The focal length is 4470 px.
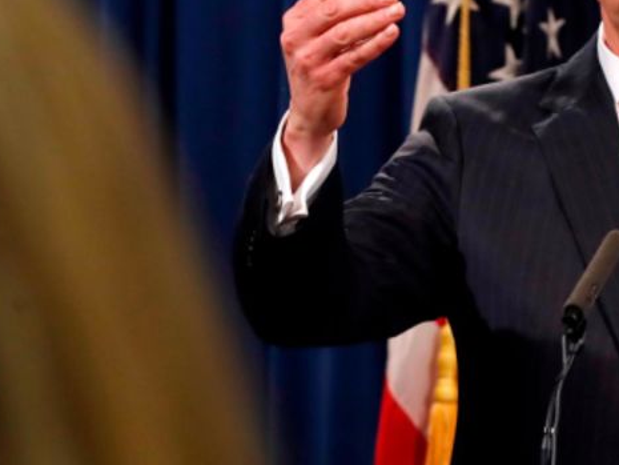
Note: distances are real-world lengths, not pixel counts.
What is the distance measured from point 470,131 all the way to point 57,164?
15.5 feet

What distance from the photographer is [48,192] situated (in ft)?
4.11

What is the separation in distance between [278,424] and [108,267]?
9.05 metres

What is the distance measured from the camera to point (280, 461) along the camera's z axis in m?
10.1

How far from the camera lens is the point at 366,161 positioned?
401 inches

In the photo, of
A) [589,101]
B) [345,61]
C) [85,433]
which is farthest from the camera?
[589,101]

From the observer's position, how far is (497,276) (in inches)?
223

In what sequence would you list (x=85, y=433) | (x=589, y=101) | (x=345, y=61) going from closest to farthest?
(x=85, y=433)
(x=345, y=61)
(x=589, y=101)

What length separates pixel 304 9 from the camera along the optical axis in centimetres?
481

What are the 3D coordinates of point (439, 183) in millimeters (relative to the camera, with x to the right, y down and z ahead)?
(173, -65, 5923)

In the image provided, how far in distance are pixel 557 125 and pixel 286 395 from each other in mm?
4489

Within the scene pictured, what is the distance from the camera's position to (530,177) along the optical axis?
581 centimetres

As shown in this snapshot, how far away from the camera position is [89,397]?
48.7 inches

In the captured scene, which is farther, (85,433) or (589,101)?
(589,101)

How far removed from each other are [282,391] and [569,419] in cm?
493

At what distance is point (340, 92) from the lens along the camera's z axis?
5028mm

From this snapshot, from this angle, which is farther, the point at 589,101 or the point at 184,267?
the point at 589,101

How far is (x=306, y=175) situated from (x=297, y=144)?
0.19 feet

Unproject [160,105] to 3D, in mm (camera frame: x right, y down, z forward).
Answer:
(-352, -299, 10560)

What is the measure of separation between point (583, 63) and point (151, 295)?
193 inches

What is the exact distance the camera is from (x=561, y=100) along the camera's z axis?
6.06m

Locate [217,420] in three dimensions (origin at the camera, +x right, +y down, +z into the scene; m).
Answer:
(-0.03, 0.06, 1.32)
